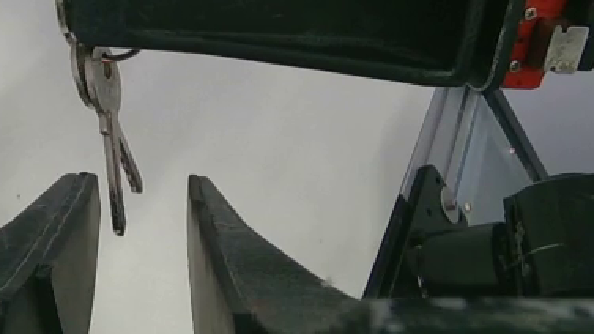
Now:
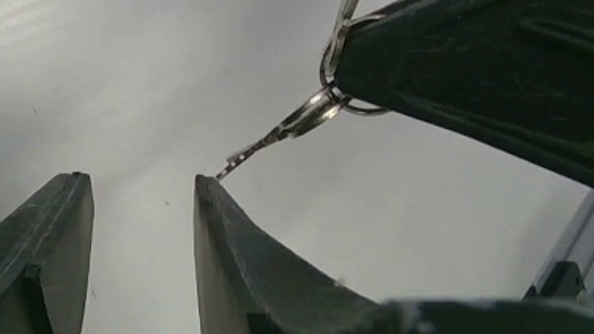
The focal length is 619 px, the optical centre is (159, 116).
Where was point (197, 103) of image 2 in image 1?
[30, 96]
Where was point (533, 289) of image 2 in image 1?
[401, 197]
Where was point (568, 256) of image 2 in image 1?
[426, 160]
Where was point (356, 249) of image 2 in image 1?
hidden
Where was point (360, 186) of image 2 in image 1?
[214, 140]
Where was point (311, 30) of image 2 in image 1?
hidden
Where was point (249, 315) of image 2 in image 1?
on the gripper
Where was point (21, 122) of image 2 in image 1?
out of view
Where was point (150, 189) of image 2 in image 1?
out of view
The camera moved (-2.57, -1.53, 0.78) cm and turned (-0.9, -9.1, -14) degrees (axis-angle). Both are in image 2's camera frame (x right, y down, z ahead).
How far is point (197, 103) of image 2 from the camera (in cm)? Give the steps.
Match in image 1: (30, 96)
Lens distortion: small
Without the rotation = (30, 96) rotated by (0.9, 9.1, 14) degrees = (139, 69)
Disparity in x = 139 - 197 = -58 px
Pixels from centre = 139 - 159 = -20 px
Depth = (focal length × move right - pixels from centre × move ahead) / disparity = (619 × (-2.57) - (-20) × 0.78) / (-58) = (-1590.83 - (-15.6)) / (-58) = -1575.23 / (-58) = 27.2 cm
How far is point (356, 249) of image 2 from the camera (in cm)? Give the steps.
Match in image 1: hidden, so can't triangulate
Estimated depth ≈ 31.6 cm
